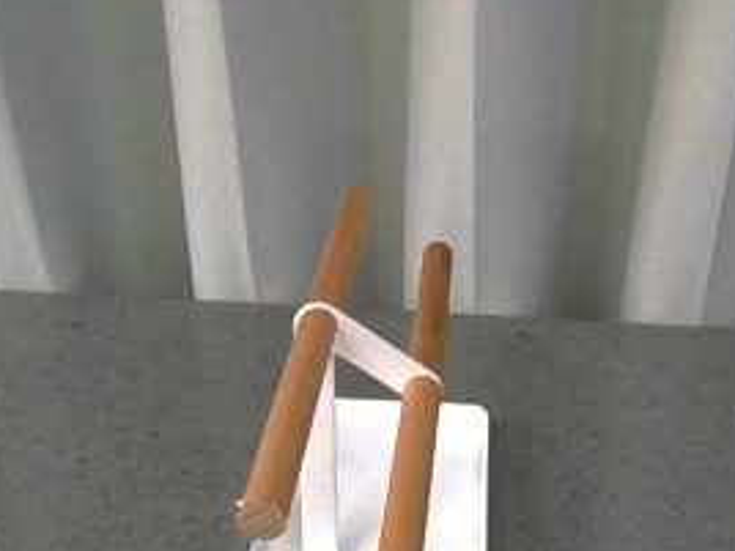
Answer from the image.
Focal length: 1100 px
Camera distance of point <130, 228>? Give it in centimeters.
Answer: 76.5 cm
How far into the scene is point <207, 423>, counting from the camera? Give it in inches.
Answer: 23.8 in
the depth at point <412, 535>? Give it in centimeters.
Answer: 35.9 cm
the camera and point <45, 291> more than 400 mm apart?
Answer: Yes
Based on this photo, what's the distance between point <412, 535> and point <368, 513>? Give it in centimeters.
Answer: 17.0 cm
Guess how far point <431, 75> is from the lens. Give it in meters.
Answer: 0.648 m
